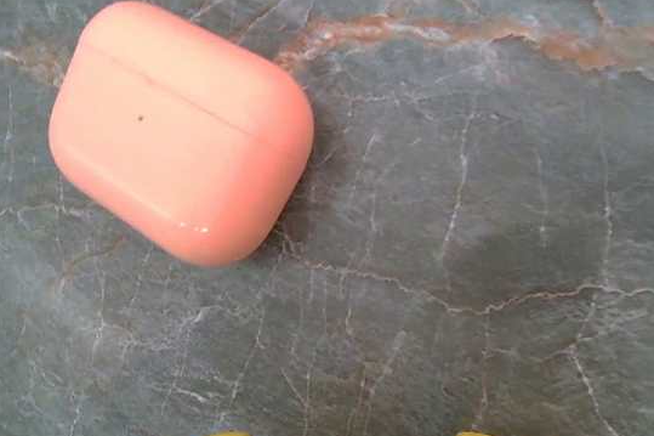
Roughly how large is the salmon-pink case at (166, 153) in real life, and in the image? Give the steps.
Physical span ≈ 4.3 cm
Opposite edges: (131, 224), (223, 39)
Span in the image = √((223 - 131)² + (224 - 39)²) = 207 px
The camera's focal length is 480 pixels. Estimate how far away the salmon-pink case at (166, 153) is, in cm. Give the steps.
Depth = focal length × physical span / span in the image = 480 × 4.3 / 207 = 10.0 cm
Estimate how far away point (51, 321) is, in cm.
13.0
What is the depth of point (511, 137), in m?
0.092
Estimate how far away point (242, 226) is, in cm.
9.4
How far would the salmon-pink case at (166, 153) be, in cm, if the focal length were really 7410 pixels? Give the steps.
Depth = focal length × physical span / span in the image = 7410 × 4.3 / 207 = 153.9 cm
